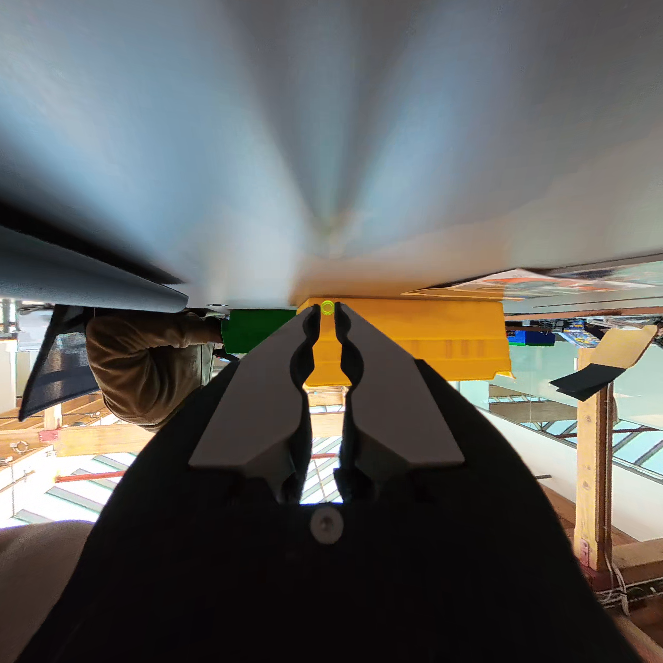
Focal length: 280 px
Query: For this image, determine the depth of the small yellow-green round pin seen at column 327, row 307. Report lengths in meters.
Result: About 0.16 m from the camera.
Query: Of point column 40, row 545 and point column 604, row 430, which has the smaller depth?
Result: Point column 40, row 545.
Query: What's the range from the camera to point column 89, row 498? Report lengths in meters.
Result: 4.45 m.
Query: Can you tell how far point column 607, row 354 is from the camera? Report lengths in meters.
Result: It's 1.50 m away.
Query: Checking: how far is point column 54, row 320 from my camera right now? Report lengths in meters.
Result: Around 0.78 m.
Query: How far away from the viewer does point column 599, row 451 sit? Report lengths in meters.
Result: 2.45 m from the camera.
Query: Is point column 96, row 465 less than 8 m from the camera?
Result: Yes.
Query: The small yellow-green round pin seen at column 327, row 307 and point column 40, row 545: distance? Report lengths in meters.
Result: About 0.32 m apart.
